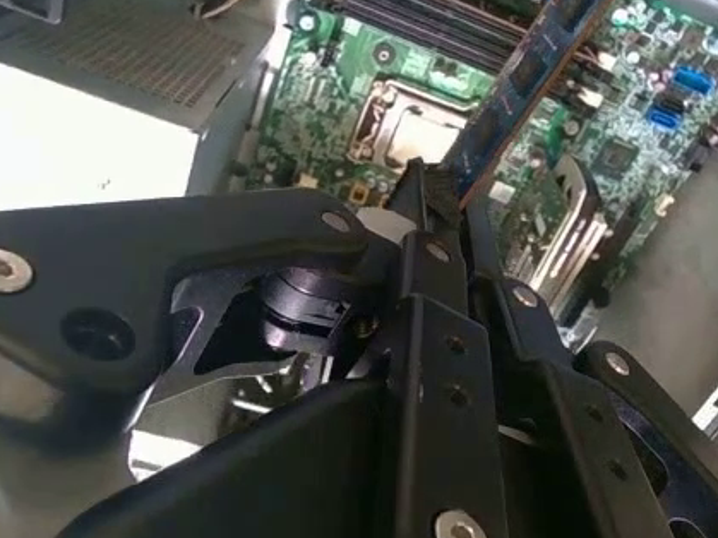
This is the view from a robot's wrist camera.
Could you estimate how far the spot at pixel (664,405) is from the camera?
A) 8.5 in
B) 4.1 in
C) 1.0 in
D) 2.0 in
B
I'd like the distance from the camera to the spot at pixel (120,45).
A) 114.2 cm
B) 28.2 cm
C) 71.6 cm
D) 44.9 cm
B
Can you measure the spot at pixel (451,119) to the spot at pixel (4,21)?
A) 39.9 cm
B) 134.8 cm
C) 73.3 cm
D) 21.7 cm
D
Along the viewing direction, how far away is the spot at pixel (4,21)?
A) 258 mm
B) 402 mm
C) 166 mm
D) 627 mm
A
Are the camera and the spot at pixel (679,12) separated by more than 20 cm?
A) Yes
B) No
A
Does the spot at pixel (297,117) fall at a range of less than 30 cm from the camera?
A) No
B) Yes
A
